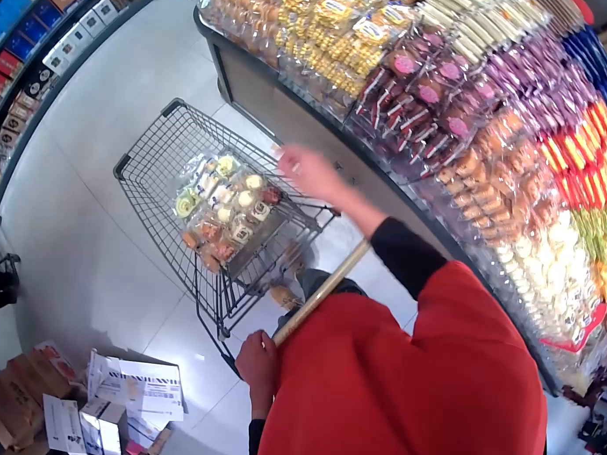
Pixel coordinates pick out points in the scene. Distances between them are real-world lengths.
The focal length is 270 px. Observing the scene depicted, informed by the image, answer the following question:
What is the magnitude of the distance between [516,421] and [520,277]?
0.788m

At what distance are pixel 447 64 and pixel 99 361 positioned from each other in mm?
2265

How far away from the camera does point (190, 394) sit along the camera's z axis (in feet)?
4.708

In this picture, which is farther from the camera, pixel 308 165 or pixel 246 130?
pixel 246 130

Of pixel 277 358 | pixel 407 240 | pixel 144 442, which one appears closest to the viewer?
pixel 407 240

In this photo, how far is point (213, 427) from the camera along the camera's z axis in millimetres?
1464

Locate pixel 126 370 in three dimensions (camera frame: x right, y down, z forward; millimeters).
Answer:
(-1195, 917, 1324)

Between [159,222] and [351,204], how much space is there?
73.1 cm

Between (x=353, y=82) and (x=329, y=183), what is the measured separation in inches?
13.35

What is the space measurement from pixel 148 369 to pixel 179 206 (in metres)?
1.186

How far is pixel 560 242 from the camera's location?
53.5 centimetres

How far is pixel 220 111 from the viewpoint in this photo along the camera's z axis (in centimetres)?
155.5

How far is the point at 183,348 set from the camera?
146.6 centimetres

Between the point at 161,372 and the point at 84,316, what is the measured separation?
2.720ft

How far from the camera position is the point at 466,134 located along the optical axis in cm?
49.1

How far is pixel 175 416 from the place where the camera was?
53.20 inches

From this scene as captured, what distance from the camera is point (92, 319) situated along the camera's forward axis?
58.25 inches

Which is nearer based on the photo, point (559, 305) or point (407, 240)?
point (407, 240)

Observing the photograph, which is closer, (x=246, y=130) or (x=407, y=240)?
(x=407, y=240)

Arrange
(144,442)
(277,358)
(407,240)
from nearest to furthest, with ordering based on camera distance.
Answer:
1. (407,240)
2. (277,358)
3. (144,442)

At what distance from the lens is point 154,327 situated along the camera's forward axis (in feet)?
4.838

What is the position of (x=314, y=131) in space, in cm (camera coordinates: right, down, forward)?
(4.5, -39.4, 106.3)

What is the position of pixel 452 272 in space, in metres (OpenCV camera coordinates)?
(0.211, 0.061, 0.338)
